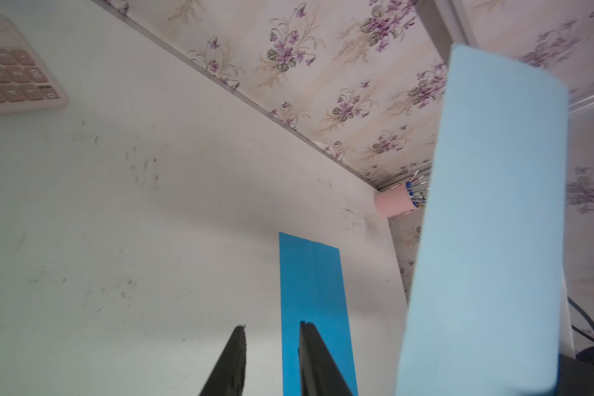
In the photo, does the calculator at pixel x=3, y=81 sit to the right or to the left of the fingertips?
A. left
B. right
A
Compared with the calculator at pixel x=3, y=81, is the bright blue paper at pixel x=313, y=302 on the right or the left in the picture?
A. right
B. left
A
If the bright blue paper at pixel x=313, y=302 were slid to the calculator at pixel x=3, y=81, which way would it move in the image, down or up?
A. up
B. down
A
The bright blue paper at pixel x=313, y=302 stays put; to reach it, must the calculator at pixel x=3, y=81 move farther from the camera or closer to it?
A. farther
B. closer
A
